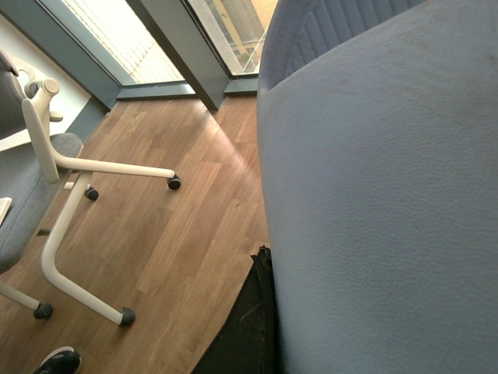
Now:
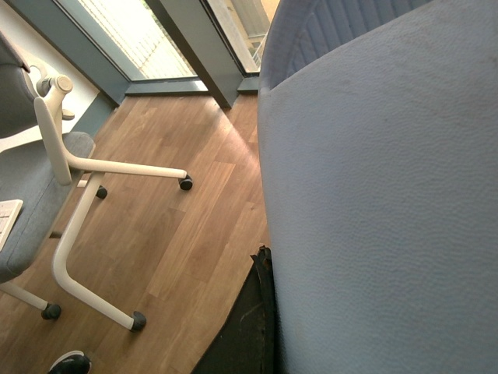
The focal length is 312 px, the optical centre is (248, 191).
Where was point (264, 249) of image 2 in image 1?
on the gripper
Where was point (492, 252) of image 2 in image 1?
moved
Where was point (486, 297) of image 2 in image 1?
moved
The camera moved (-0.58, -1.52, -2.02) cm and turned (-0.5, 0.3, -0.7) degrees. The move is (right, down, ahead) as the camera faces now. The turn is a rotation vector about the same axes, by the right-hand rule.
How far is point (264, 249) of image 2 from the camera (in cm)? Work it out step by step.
Match in image 1: it moves with the camera, so can't triangulate
Depth ~ 7.1 cm
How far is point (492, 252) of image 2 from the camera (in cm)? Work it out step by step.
Match in image 1: it moved, so can't triangulate
Depth ~ 7.1 cm
